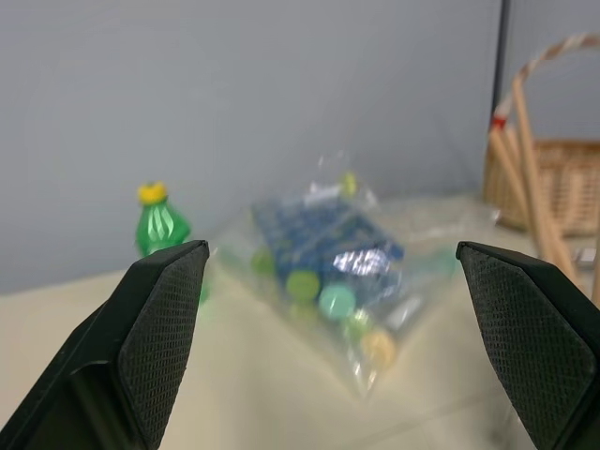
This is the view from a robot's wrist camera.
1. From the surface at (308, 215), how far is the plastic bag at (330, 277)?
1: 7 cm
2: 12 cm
2
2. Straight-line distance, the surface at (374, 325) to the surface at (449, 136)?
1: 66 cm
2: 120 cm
1
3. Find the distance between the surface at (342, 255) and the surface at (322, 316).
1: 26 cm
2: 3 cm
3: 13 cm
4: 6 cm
4
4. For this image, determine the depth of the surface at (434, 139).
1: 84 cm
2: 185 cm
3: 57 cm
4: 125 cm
1
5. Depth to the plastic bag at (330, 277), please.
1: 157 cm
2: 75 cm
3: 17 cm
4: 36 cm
4
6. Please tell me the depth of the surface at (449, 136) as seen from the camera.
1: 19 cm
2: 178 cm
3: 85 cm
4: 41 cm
3
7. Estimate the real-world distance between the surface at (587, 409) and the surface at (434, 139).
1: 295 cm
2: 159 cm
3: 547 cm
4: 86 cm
4
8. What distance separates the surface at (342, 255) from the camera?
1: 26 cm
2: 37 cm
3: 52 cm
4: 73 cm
2
